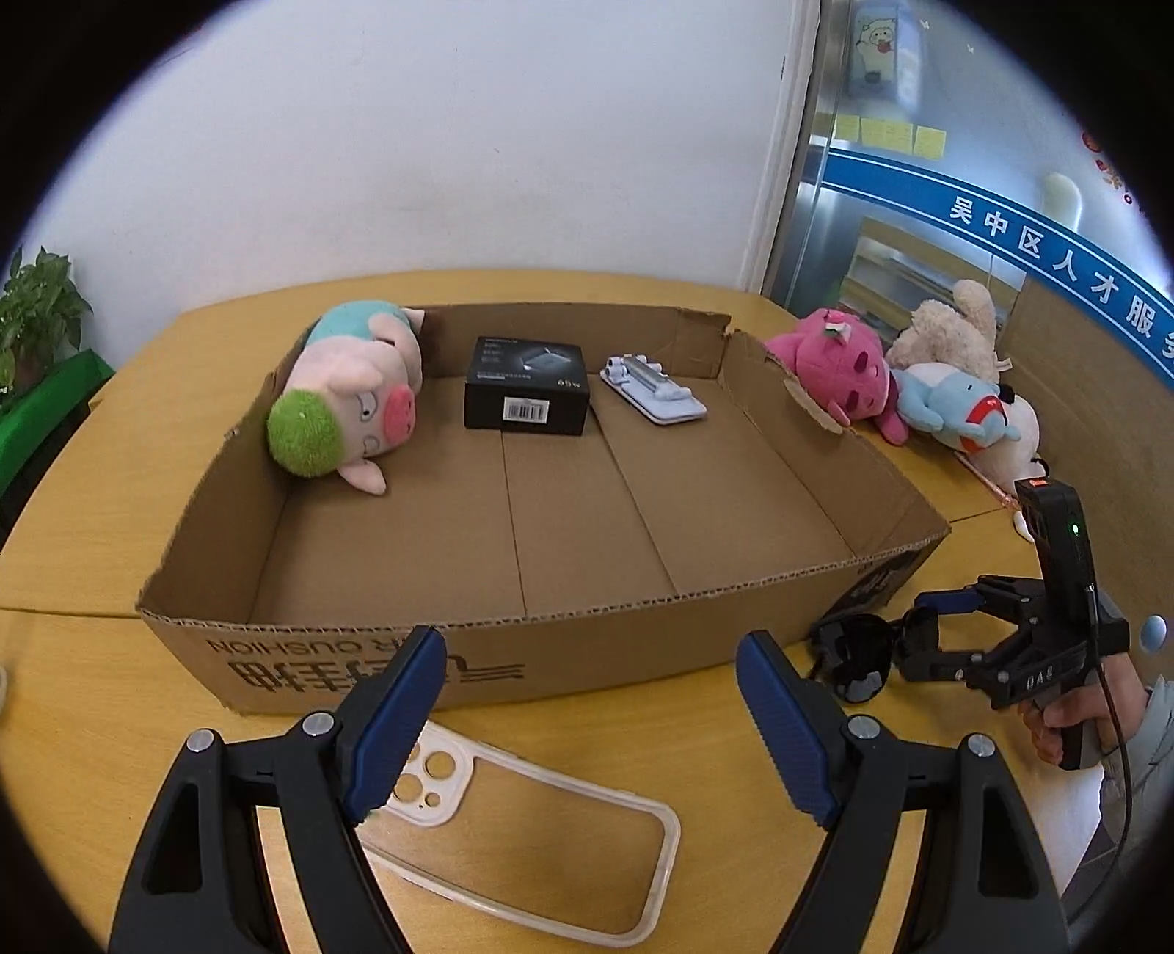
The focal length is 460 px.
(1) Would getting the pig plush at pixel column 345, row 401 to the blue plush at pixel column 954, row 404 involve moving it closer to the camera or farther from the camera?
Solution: farther
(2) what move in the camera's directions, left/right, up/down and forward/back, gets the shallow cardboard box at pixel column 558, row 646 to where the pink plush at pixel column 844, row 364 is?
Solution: right 30.1 cm, up 21.5 cm, forward 27.1 cm
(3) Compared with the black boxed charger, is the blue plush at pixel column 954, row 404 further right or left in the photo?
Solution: right
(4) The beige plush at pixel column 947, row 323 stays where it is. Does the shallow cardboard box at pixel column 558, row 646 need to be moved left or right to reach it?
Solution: right
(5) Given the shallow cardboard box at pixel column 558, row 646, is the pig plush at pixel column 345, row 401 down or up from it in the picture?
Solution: up
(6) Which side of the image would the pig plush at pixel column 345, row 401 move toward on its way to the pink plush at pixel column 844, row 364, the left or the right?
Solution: right
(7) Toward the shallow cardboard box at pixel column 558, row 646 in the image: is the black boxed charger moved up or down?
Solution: down
